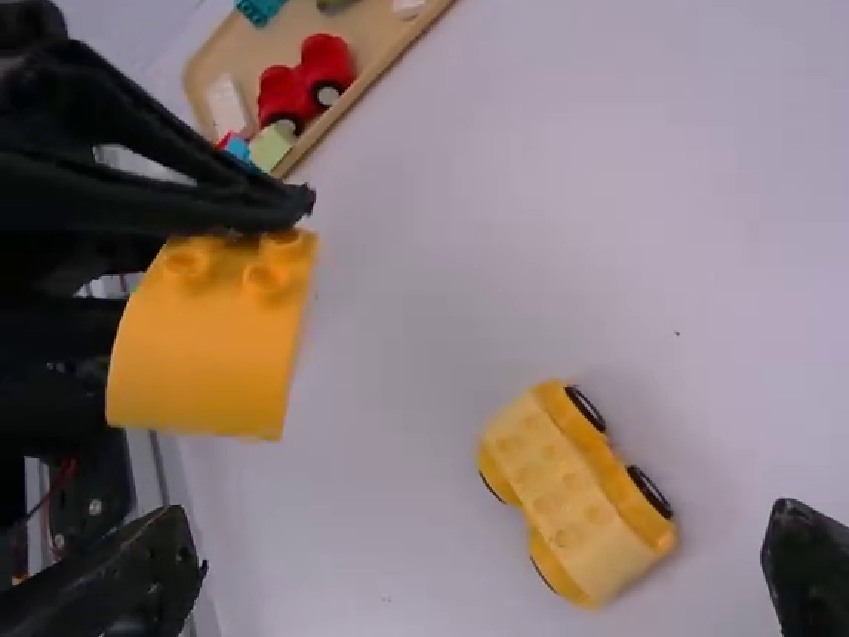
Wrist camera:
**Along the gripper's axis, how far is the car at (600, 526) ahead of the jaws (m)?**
0.105 m

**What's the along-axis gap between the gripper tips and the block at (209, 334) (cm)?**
2.9 cm

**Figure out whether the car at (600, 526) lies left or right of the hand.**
Right

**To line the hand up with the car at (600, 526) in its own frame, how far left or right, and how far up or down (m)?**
0.049 m to the right / 0.104 m down

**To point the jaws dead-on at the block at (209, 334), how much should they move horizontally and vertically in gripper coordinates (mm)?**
52 mm to the left / 22 mm up

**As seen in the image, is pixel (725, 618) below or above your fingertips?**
Below

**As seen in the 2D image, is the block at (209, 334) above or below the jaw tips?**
Above

